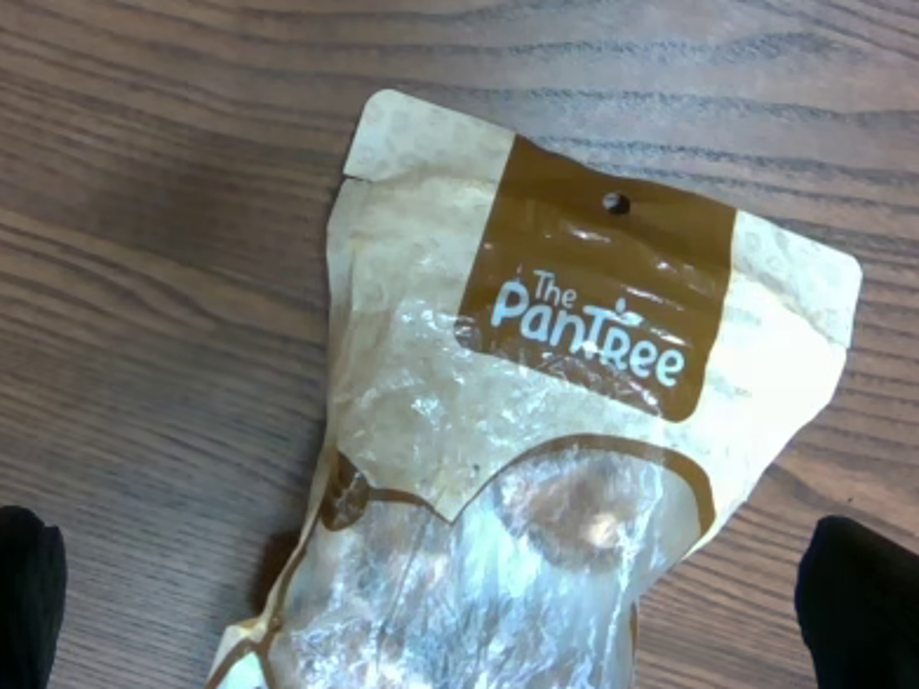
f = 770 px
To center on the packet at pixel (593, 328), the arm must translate right.
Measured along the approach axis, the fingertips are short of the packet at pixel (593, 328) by 0.109 m.
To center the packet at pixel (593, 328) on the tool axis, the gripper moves 0.048 m right and 0.029 m down.
